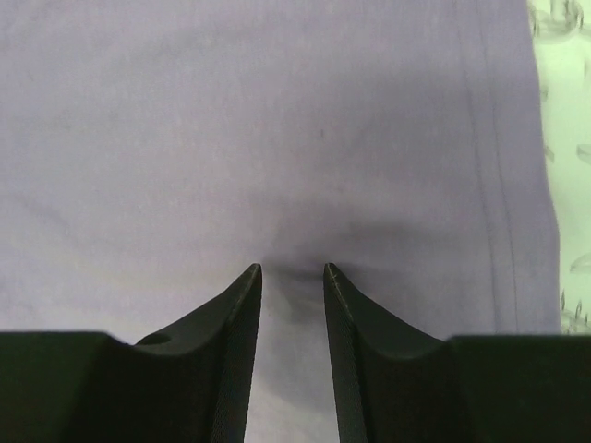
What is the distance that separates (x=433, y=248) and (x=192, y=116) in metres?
0.113

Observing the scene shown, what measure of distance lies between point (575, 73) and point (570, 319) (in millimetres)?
81

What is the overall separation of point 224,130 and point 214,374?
11.0 cm

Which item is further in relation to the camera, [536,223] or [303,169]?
[303,169]

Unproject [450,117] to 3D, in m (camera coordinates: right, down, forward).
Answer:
(0.052, -0.037, 0.122)

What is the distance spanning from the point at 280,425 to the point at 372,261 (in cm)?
10.2

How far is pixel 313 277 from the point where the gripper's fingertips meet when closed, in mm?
11

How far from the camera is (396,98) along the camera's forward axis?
0.126 meters

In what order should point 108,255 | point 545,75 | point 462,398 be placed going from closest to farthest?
point 462,398 < point 545,75 < point 108,255

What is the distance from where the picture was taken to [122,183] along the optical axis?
17.9 cm

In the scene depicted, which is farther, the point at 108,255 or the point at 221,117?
the point at 108,255

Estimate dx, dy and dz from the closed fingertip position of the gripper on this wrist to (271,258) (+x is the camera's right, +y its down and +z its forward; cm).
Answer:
(-0.9, -0.5, 1.0)

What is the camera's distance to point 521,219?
0.122 m

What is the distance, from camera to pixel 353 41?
127mm

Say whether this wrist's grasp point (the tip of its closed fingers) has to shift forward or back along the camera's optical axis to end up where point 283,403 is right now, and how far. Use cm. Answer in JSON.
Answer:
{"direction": "forward", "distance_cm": 2.8}

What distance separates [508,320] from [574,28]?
9.6 cm

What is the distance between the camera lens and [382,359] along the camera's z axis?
0.052 metres

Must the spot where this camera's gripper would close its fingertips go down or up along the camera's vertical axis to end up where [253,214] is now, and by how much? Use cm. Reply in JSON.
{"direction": "up", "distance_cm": 2.4}

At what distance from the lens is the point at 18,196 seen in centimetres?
20.8

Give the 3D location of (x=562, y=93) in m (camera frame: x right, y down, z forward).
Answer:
(0.082, -0.040, 0.110)

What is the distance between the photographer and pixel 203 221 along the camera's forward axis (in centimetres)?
16.7

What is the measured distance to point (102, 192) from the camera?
18.5 centimetres

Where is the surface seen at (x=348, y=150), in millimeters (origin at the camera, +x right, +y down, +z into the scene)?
(20, -28, 137)

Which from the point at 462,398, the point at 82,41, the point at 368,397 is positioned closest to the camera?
the point at 462,398

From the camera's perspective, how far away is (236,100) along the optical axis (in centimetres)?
14.7

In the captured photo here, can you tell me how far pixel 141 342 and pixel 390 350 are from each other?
5.0 cm
